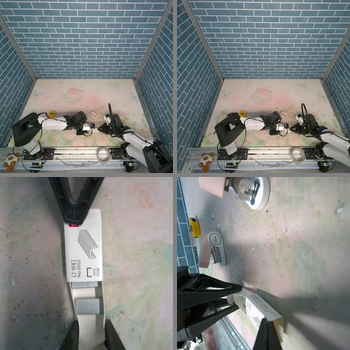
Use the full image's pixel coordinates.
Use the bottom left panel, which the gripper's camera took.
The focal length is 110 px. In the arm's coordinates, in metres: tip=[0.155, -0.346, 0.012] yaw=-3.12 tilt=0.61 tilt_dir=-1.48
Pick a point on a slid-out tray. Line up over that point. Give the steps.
Slid-out tray: pixel (87, 330)
Where the gripper would land: (90, 324)
Offset right in the image ≈ -0.001 m
Offset up in the image ≈ -0.004 m
Image right, in the arm's axes = (cos(yaw), sin(yaw)) = (cos(-3.12), sin(-3.12)) = (-1.000, -0.022)
Image up, in the arm's axes = (-sin(yaw), cos(yaw)) = (0.022, -1.000)
Move = offset right × image right + offset up × image up = -0.001 × (-1.000, -0.022) + (-0.004) × (0.022, -1.000) = (0.001, 0.004) m
New position = tip + move = (0.155, -0.346) + (0.001, 0.004) = (0.156, -0.342) m
Length of the move = √(0.001² + 0.004²) = 0.004 m
Lined up before the move (within 0.02 m)? 0.004 < 0.02, so yes
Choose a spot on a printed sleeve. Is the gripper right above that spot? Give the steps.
Printed sleeve: pixel (84, 256)
Where the gripper would land: (90, 324)
Offset right in the image ≈ -0.004 m
Offset up in the image ≈ 0.053 m
Image right, in the arm's axes = (cos(yaw), sin(yaw)) = (cos(-3.12), sin(-3.12)) = (-1.000, -0.022)
Image up, in the arm's axes = (-sin(yaw), cos(yaw)) = (0.022, -1.000)
Move = offset right × image right + offset up × image up = -0.004 × (-1.000, -0.022) + 0.053 × (0.022, -1.000) = (0.005, -0.053) m
New position = tip + move = (0.155, -0.346) + (0.005, -0.053) = (0.160, -0.399) m
Length of the move = √(0.005² + (-0.053)²) = 0.053 m
Lined up (within 0.02 m)? 0.053 ≥ 0.02, so no
